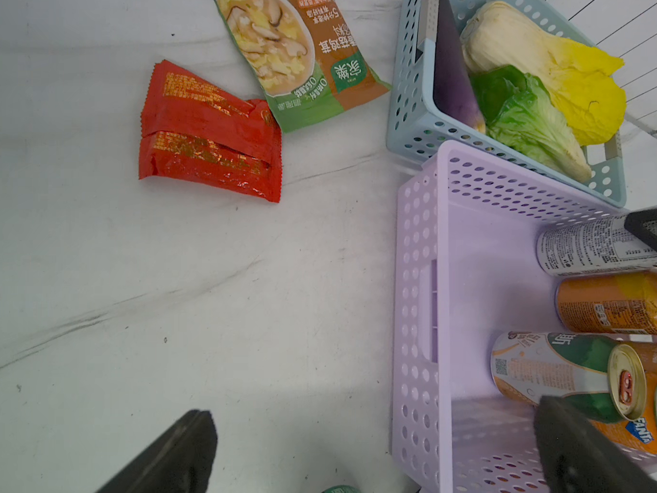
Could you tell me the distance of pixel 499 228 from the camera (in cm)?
37.5

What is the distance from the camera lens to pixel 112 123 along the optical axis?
23.6 centimetres

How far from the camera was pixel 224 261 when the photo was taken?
0.25m

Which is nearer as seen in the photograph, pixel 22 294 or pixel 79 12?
pixel 22 294

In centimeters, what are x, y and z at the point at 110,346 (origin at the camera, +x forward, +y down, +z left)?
(21.7, 5.9, 13.7)

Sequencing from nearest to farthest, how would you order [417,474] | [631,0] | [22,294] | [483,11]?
[22,294]
[417,474]
[483,11]
[631,0]

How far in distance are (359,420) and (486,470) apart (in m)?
0.13

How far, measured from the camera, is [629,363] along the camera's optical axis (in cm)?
24.6

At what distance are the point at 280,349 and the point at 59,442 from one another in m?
0.14

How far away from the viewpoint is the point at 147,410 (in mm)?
220

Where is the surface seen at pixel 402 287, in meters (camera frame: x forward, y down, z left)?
(0.287, 0.034, -0.068)

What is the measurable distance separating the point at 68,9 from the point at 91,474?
0.28 m

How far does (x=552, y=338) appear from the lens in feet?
0.94

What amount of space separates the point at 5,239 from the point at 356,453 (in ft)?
0.91

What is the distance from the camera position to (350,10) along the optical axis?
340mm

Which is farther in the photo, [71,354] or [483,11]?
[483,11]

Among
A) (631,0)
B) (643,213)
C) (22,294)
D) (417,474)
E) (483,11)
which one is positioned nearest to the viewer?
(22,294)

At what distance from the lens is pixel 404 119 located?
296 mm

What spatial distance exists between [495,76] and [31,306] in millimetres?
429

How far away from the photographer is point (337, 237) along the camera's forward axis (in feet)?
0.96

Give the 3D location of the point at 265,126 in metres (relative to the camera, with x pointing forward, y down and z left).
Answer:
(0.265, -0.092, 0.050)

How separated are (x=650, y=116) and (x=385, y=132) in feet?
2.15

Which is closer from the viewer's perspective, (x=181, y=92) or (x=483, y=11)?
(x=181, y=92)
